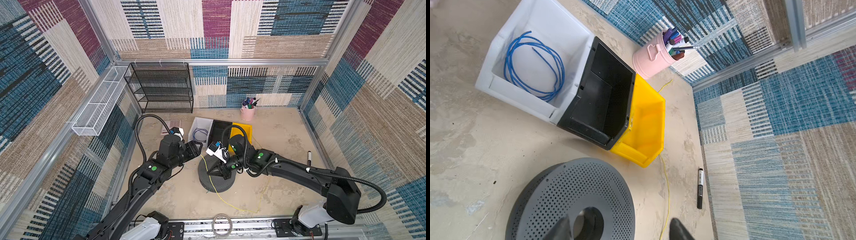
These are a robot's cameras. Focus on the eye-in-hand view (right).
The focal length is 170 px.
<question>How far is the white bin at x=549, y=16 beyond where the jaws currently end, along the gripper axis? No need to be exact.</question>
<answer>0.30 meters</answer>
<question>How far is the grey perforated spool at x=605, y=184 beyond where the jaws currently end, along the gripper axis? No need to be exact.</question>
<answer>0.16 meters</answer>
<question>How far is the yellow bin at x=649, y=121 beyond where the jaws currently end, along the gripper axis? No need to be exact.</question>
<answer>0.38 meters</answer>
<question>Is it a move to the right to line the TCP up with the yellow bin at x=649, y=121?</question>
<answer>yes</answer>
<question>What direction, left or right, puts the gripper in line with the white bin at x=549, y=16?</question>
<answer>left</answer>
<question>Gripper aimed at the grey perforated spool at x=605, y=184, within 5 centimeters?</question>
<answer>no</answer>
